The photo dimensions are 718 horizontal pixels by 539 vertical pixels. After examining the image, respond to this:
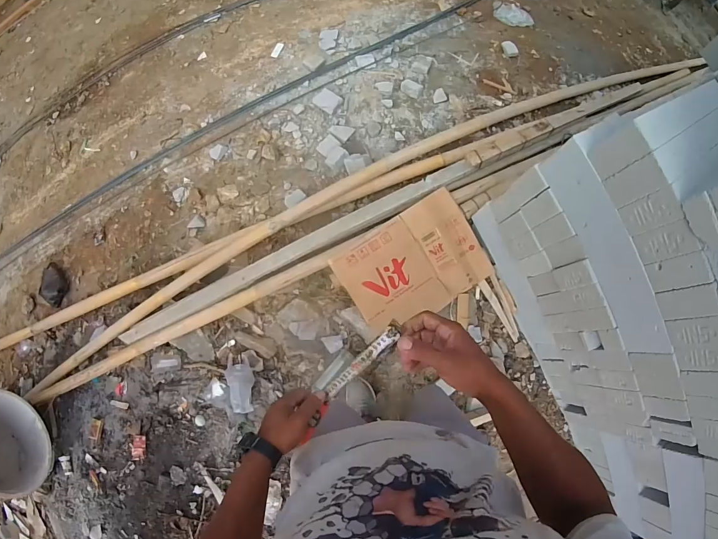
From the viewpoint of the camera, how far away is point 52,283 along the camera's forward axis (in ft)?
4.92

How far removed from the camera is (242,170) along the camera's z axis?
174.1 centimetres

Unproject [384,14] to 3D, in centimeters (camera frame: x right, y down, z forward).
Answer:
(17.4, -147.2, 186.4)

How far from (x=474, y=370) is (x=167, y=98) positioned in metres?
2.10

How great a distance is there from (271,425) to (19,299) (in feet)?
6.68

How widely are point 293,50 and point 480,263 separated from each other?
150.4 centimetres

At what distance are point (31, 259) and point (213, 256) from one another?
4.118 ft

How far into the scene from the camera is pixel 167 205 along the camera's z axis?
1.71 meters

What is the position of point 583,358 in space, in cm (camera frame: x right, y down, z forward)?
(79.6, 30.3, 116.1)

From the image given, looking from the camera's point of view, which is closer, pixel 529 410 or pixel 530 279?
pixel 529 410

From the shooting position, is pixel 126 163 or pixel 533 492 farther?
pixel 126 163

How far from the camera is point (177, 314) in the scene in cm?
146.2

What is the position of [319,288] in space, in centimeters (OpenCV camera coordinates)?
(-16.4, 7.9, 157.6)

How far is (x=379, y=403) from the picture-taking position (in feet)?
4.41

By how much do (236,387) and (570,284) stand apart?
3.976 feet

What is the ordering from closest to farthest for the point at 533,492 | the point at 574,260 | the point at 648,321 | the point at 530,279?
1. the point at 533,492
2. the point at 648,321
3. the point at 574,260
4. the point at 530,279

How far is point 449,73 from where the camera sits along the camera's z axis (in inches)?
70.85

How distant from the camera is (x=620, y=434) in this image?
3.488ft

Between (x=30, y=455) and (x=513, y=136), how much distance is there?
8.463 ft

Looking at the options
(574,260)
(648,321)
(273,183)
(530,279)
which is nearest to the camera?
(648,321)

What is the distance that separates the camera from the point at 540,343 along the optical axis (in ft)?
4.67

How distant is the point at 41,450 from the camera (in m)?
1.05

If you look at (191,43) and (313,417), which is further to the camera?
(191,43)
